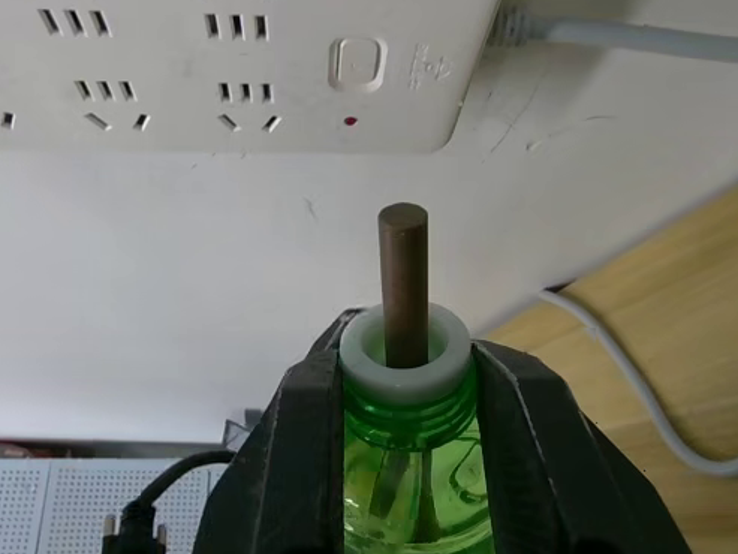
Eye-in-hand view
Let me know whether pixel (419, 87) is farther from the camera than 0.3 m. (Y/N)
N
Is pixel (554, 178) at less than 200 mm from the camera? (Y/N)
N
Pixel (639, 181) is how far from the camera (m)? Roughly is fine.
0.30 m
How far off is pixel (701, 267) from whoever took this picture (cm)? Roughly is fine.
30 cm
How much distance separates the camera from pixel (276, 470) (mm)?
65 mm
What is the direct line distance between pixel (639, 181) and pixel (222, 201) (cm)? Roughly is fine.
21 cm
